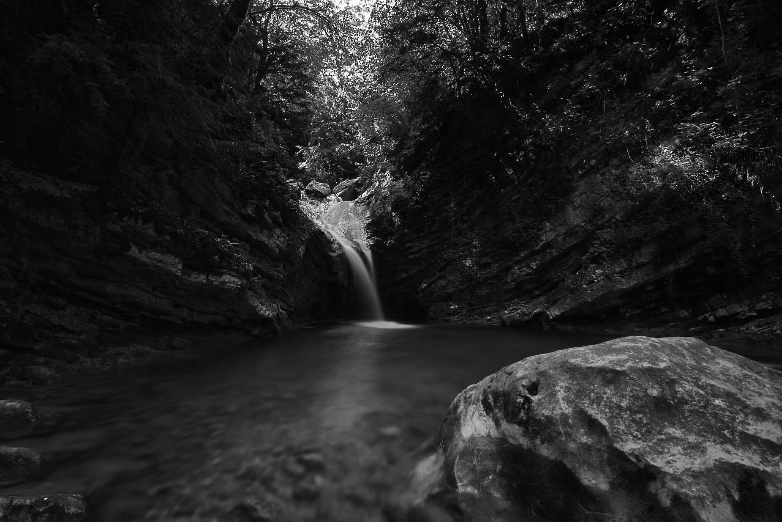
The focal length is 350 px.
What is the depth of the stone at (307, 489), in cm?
262.7
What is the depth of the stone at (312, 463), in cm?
299.6
